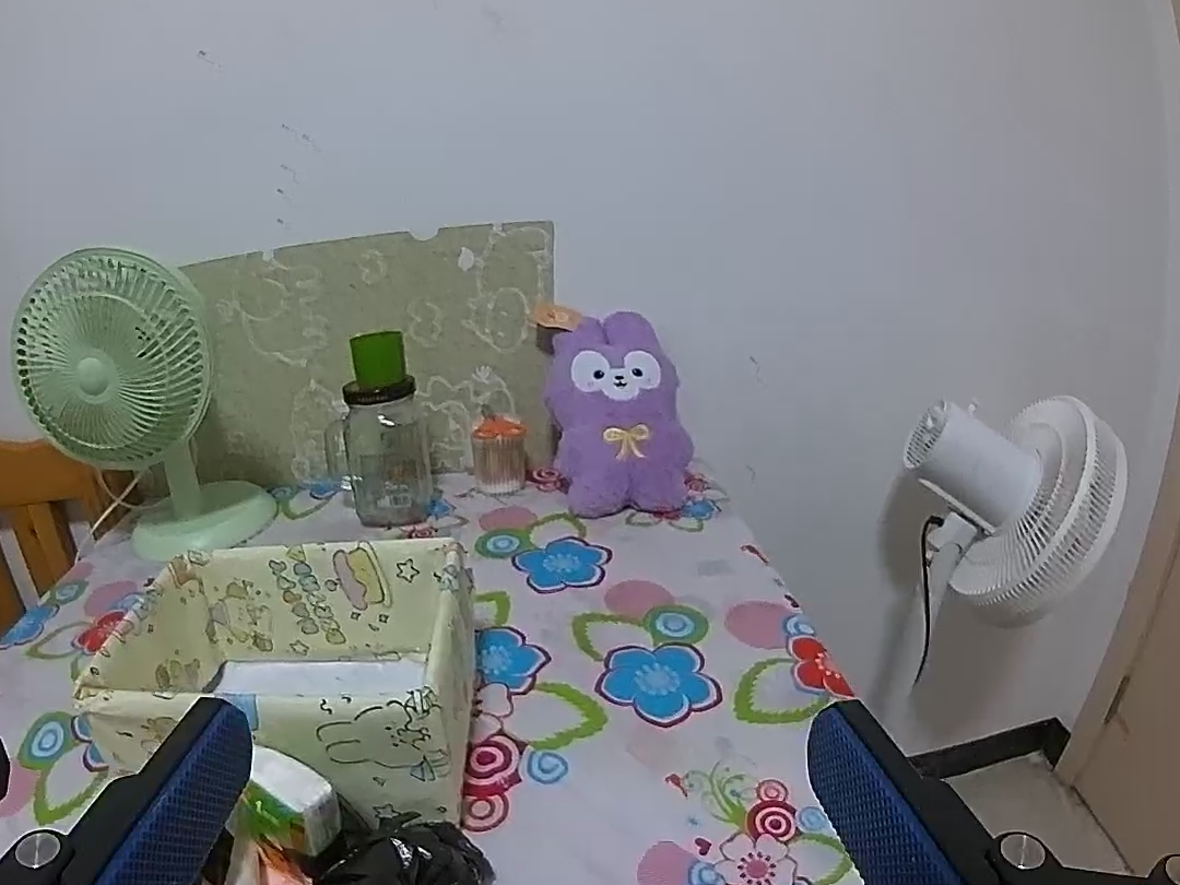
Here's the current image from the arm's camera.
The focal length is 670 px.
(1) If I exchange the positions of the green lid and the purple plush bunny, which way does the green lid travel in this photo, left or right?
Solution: right
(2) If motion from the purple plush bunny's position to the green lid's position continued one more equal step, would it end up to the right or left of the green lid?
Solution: left
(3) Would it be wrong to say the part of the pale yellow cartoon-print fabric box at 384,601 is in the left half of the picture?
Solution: no
